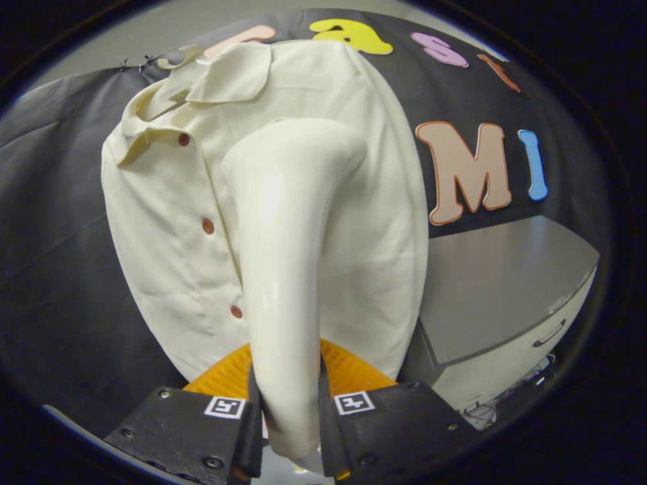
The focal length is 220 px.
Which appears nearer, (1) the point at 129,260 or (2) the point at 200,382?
(2) the point at 200,382

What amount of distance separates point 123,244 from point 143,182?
3.80 inches

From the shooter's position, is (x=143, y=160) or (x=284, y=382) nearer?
(x=284, y=382)

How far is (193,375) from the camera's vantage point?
24.4 cm

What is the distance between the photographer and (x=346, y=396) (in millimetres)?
64

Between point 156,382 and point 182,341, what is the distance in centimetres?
24.4

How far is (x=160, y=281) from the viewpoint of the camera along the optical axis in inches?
7.75

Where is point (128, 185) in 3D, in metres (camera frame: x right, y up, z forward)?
(-0.219, 0.081, 0.172)

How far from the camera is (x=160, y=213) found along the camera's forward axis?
0.581 feet

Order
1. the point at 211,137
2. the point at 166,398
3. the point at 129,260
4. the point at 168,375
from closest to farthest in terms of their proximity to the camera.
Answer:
the point at 166,398
the point at 211,137
the point at 129,260
the point at 168,375

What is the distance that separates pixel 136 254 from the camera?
19.2cm

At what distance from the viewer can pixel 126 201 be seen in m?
0.178

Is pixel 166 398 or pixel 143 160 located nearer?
pixel 166 398

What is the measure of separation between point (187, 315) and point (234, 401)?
0.194 m

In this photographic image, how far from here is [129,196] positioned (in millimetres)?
176

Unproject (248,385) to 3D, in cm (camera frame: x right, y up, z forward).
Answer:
(-3.2, -7.6, 7.7)

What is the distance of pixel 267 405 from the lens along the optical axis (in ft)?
0.246

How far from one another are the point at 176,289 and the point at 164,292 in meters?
0.023

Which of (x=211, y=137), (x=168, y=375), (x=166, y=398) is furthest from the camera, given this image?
(x=168, y=375)

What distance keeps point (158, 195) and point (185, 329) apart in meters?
0.188

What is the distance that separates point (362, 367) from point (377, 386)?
18 mm

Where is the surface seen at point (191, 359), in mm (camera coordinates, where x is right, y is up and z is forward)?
(-182, -194, 232)

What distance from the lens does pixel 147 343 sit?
0.934 ft
